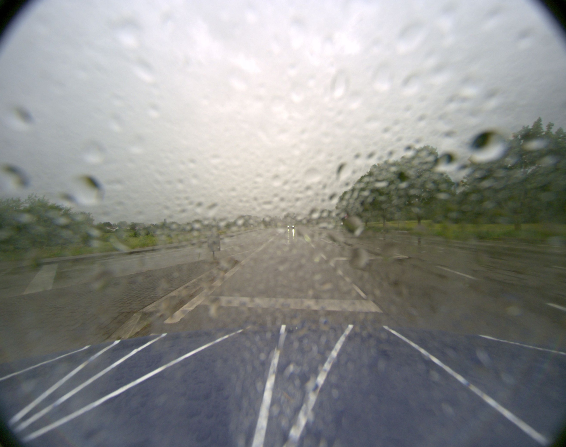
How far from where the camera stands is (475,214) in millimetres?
51308

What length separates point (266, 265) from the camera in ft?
26.6

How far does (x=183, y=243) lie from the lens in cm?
1968

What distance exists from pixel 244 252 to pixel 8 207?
23700mm

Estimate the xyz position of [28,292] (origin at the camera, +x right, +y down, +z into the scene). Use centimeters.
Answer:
(-763, 198, 593)

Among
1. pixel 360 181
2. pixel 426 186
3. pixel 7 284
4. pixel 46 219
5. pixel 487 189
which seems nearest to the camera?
pixel 7 284

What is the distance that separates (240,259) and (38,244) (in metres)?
21.0

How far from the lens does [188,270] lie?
6.96 m

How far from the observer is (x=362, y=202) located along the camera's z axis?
125 feet

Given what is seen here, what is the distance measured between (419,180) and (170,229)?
75144 millimetres

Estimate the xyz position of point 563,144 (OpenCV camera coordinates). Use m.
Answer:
(20.41, -5.90, 14.52)

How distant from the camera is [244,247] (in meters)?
14.7

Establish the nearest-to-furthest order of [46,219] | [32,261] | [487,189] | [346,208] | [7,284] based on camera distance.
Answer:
1. [7,284]
2. [32,261]
3. [46,219]
4. [487,189]
5. [346,208]

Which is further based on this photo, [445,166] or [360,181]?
[360,181]

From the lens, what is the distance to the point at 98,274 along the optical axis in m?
7.92

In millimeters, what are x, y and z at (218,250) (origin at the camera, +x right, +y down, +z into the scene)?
(-2675, 1028, 8141)

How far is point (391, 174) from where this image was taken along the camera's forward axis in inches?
1066

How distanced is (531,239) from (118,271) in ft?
77.5

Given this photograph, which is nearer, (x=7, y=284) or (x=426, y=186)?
(x=7, y=284)

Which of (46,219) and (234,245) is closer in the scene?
(234,245)

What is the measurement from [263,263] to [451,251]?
9503 millimetres

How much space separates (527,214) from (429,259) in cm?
5179

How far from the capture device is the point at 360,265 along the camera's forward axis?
24.0 feet
